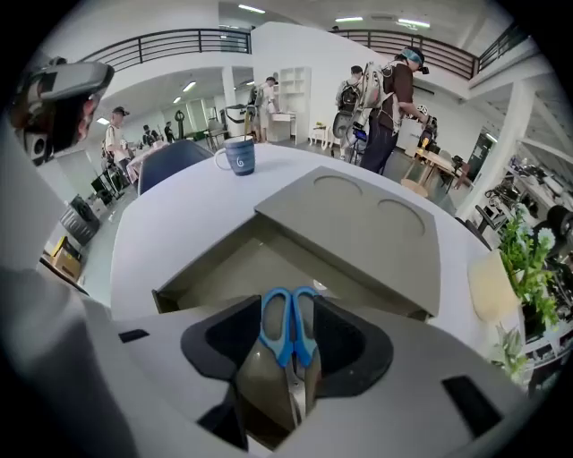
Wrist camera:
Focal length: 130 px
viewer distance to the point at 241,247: 179 mm
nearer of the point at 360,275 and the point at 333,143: the point at 360,275
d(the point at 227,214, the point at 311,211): 153 mm
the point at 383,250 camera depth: 123 mm
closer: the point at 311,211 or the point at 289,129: the point at 311,211
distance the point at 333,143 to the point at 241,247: 3718 mm
